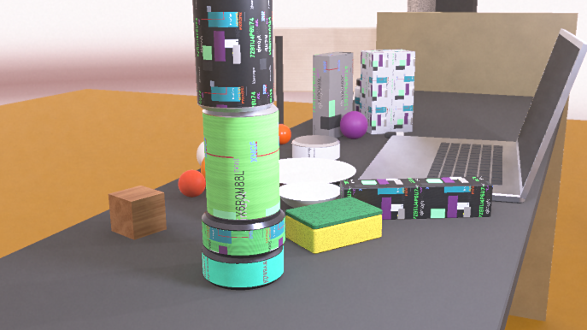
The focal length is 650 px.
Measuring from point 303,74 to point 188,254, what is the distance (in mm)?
1790

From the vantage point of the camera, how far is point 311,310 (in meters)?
0.606

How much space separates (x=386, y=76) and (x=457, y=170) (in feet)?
1.210

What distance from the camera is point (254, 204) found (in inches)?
24.76

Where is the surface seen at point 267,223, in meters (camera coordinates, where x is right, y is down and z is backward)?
(-0.026, 0.057, -0.638)

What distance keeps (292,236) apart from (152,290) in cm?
18.9

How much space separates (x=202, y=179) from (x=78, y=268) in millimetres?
273

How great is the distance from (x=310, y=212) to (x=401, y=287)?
0.162 meters

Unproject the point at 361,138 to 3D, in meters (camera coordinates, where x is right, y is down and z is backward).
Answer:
(0.140, -0.055, -1.334)

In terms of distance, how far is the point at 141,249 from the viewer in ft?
2.490

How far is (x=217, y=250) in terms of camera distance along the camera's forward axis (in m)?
0.641

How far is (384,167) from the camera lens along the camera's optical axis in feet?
3.467

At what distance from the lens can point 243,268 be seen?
64.0cm

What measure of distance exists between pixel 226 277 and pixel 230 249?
0.032m

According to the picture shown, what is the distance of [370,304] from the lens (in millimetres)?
617

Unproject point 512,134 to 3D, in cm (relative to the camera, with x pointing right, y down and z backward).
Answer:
(45.5, -6.3, -135.3)

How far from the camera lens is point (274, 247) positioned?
64.8cm

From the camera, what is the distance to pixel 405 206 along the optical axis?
0.846m
